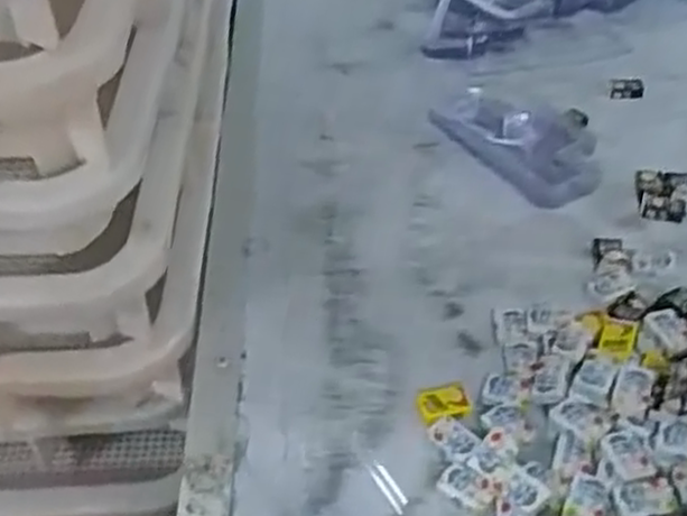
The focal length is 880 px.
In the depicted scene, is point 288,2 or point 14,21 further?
point 288,2

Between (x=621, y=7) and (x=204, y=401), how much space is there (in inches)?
20.63

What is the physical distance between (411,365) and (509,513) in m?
0.108

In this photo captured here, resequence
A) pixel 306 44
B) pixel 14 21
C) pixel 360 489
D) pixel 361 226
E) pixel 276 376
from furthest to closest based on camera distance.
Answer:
pixel 306 44, pixel 361 226, pixel 276 376, pixel 360 489, pixel 14 21

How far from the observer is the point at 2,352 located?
19.35 inches

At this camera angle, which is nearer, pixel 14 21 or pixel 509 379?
pixel 14 21

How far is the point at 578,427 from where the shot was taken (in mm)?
419

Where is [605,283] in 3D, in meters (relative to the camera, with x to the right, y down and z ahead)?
(0.152, 0.015, 0.503)

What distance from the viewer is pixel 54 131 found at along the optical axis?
0.386 m

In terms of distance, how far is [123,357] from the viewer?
0.494 meters

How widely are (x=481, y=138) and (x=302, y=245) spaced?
156 mm

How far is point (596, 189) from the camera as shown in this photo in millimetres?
569

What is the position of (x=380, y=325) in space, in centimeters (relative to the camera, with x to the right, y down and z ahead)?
(2.1, 3.9, 50.0)

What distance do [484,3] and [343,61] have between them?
132 mm

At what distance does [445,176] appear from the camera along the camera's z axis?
0.595 m

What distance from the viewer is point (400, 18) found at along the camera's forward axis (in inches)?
32.93

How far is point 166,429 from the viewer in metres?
0.626

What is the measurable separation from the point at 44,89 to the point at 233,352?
0.600 ft

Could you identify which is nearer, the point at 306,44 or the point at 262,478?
the point at 262,478

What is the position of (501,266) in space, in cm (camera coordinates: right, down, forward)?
(9.6, 0.5, 53.0)

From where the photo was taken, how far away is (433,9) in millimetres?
790

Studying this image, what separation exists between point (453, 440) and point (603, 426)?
0.072m

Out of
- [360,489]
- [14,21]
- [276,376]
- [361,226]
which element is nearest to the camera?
[14,21]
